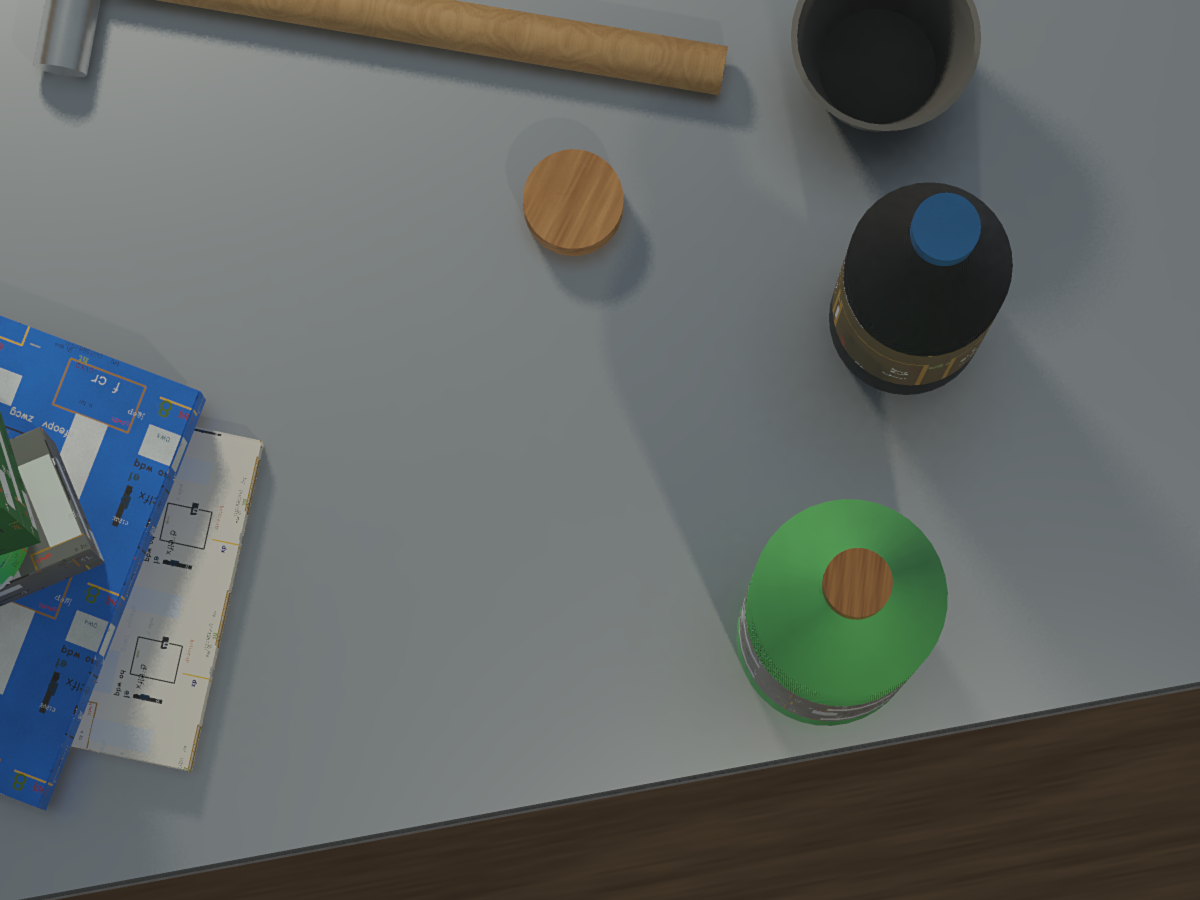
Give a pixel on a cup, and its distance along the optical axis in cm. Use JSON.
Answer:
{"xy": [886, 58], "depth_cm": 266.2}

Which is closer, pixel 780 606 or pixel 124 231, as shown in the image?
pixel 780 606

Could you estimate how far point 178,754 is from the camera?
2610 mm

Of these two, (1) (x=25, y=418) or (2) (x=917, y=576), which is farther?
(1) (x=25, y=418)

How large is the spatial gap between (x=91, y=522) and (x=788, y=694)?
352 mm

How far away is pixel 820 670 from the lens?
7.827 ft

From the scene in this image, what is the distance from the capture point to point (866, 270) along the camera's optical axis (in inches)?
96.41

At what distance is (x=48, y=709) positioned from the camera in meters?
2.58

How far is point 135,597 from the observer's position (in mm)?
2618

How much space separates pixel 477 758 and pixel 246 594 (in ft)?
0.46

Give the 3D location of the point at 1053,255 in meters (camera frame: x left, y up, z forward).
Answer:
(-0.223, 0.096, 2.655)

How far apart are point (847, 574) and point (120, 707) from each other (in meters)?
0.45

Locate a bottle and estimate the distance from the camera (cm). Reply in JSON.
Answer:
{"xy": [919, 287], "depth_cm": 242.0}

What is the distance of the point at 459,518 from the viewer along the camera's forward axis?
264.0 centimetres

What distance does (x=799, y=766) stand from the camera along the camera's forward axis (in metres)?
3.30

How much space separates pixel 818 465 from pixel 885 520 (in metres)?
0.25

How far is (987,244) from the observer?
7.994 feet

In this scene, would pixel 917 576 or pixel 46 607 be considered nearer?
pixel 917 576

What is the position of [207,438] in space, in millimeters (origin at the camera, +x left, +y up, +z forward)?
(191, 6, 2627)
